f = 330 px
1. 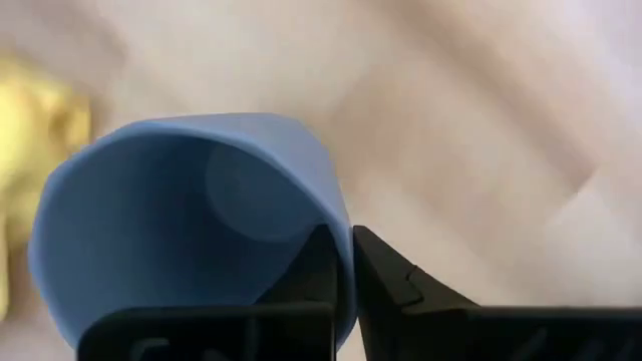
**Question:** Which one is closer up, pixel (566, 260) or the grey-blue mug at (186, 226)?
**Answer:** grey-blue mug at (186, 226)

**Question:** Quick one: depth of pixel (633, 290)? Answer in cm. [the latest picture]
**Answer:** 23.1

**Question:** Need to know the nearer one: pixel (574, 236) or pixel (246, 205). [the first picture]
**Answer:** pixel (246, 205)

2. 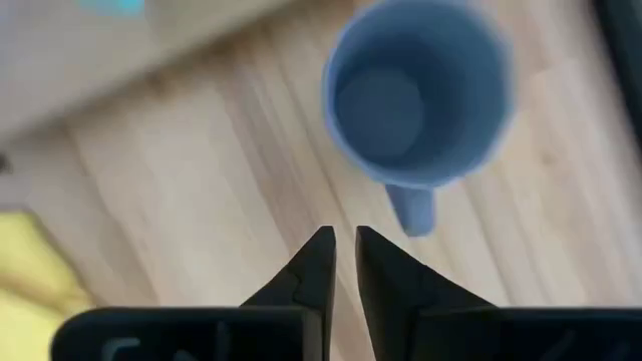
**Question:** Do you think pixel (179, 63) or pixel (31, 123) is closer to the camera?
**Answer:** pixel (31, 123)

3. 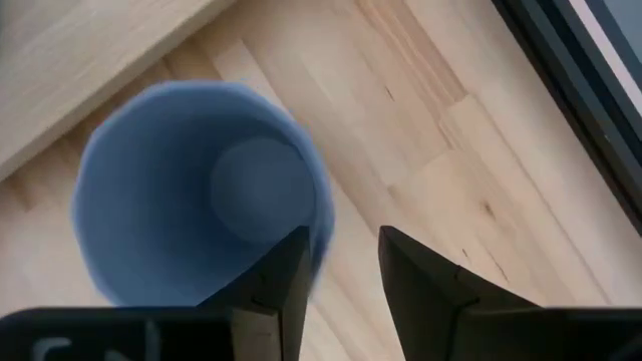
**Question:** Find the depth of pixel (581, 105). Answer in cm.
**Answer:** 18.3

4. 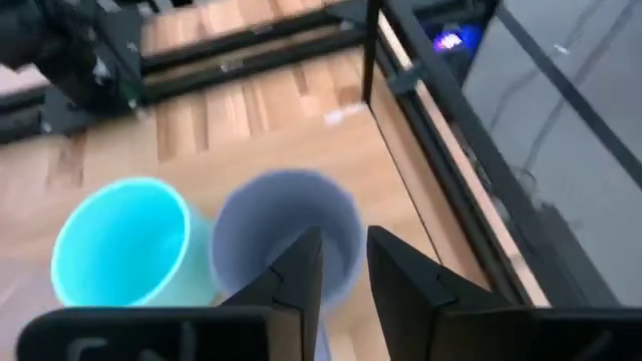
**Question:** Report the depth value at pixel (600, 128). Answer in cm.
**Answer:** 128.1

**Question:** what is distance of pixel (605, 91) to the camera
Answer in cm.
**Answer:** 135.7

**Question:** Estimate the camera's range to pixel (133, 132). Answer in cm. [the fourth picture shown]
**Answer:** 40.7

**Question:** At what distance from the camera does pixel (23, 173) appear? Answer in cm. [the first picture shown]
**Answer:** 16.3

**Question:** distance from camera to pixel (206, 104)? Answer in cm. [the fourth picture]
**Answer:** 41.7

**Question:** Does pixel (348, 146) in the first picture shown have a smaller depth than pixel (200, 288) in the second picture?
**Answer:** Yes

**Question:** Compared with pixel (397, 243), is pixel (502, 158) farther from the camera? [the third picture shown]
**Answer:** Yes

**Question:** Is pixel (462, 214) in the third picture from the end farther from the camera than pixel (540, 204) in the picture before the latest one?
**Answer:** Yes

